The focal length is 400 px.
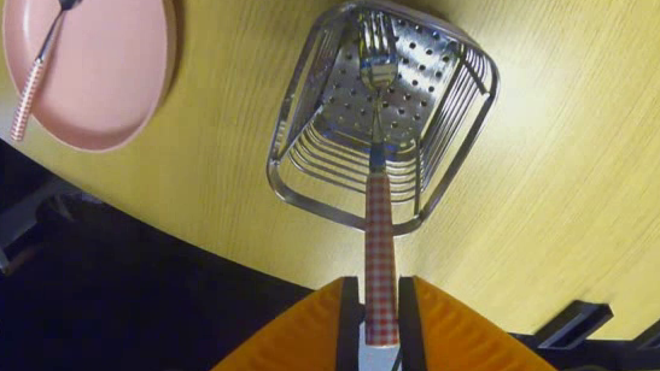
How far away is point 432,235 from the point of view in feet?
0.955

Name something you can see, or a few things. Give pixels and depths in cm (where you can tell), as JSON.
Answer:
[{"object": "wire cutlery holder", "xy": [444, 131]}, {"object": "pink plate", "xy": [112, 45], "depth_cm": 26.5}, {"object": "spoon", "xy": [48, 39], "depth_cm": 27.2}, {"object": "fork", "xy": [379, 213], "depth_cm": 15.1}]

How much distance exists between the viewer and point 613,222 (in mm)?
254

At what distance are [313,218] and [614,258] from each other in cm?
26.3

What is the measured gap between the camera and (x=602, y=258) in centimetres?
27.7

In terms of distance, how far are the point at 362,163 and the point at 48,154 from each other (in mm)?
344

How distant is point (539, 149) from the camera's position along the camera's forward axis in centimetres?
23.5

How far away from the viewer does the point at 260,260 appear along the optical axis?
350 millimetres

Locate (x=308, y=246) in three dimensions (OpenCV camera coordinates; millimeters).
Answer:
(-19, 58, 327)

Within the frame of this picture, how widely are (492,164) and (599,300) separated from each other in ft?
0.733

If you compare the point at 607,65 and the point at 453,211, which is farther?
the point at 453,211

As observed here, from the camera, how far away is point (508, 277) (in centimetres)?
30.4

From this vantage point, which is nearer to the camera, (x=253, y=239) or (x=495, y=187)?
(x=495, y=187)

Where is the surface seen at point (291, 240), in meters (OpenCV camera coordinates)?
(-0.033, 0.053, 0.327)

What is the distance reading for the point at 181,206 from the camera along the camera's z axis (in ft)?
1.097

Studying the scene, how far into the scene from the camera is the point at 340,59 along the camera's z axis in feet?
0.748

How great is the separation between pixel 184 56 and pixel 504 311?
1.218ft

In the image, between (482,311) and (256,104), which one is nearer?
(256,104)
